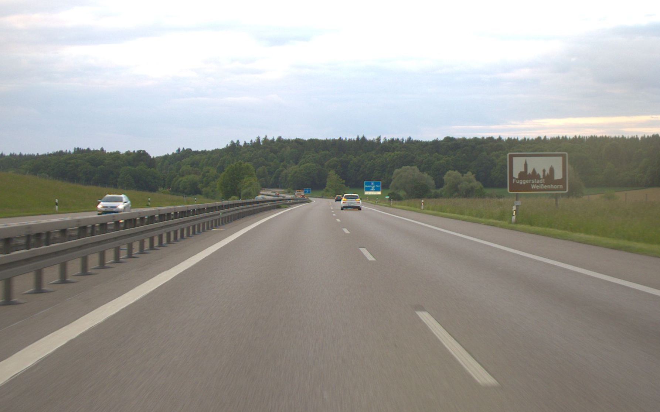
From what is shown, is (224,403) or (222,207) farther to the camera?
(222,207)

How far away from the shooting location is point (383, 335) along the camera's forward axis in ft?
43.8

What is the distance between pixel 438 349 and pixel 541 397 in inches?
112

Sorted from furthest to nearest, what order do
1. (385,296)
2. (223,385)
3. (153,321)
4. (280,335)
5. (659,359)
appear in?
1. (385,296)
2. (153,321)
3. (280,335)
4. (659,359)
5. (223,385)

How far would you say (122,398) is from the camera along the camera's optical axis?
9.26 meters

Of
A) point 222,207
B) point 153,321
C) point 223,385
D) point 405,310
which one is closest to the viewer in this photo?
point 223,385

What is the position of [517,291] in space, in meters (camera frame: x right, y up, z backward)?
(2.86, -1.29, -19.31)

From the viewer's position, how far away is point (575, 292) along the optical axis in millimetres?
19418

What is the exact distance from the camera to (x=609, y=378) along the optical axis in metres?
10.4

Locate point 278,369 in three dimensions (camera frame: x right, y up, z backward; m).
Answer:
(-0.44, -1.38, -10.76)

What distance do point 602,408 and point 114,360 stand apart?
4.47 metres

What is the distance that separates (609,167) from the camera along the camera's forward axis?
6318 centimetres

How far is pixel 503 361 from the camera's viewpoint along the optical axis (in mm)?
11488

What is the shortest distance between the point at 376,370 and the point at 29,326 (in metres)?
5.06

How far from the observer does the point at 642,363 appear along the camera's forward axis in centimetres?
1138

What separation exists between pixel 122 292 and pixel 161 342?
5.97 m

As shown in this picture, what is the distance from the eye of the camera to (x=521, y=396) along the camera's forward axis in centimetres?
952

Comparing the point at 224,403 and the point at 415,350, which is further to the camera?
the point at 415,350

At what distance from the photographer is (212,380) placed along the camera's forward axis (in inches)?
399

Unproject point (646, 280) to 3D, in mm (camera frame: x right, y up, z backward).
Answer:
(5615, -1313, -22475)

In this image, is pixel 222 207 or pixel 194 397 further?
pixel 222 207

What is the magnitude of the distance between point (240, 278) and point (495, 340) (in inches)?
358

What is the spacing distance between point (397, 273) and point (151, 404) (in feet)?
47.4
